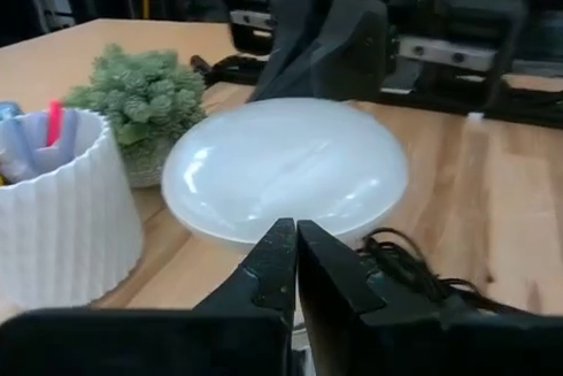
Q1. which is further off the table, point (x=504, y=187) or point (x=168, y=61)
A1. point (x=168, y=61)

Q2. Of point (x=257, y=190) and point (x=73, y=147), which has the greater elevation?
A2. point (x=257, y=190)

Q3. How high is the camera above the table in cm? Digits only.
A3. 24.0

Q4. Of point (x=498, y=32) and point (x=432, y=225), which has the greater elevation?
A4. point (x=498, y=32)

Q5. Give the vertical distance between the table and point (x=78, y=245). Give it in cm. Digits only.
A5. 6.3

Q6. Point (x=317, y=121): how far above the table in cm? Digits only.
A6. 16.3

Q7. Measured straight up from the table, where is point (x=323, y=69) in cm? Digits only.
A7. 17.2

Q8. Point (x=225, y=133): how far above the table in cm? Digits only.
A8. 16.0

